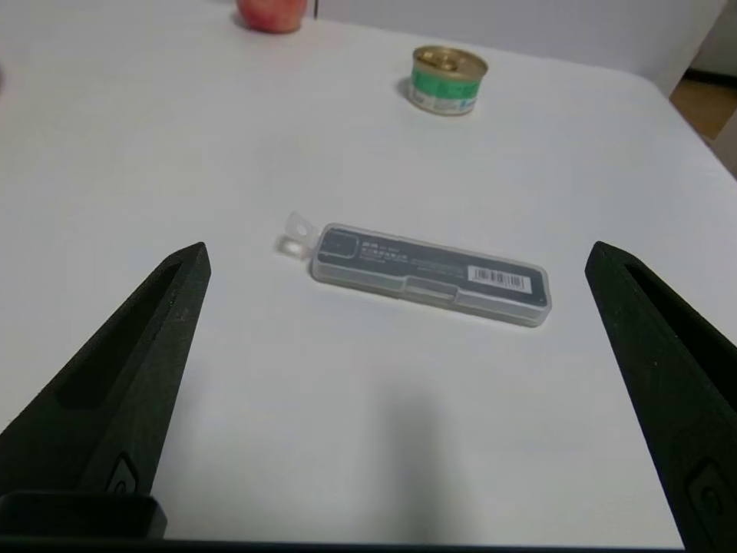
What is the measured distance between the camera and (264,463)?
0.197 m

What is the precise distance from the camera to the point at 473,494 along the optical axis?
0.202 m

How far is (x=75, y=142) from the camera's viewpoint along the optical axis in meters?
0.335

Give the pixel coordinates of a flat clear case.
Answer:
(426, 274)

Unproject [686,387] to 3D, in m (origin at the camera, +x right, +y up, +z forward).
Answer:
(0.055, -0.019, 0.088)

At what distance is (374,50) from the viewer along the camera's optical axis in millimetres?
542

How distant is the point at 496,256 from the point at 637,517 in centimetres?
16.0

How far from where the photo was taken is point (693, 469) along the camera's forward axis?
84 millimetres

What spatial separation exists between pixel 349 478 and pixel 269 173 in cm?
21.8

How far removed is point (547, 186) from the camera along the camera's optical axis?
1.273ft

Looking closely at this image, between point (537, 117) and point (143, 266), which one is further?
point (537, 117)

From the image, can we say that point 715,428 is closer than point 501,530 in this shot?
Yes

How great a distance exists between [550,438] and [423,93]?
0.319 meters

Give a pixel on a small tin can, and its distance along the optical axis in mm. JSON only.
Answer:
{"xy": [448, 79], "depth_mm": 424}

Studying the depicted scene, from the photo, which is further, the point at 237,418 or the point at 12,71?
the point at 12,71

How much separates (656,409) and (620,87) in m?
0.576

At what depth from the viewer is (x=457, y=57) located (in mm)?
457

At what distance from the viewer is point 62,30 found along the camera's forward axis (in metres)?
0.464

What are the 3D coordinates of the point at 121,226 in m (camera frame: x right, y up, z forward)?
(-0.142, 0.029, 0.283)
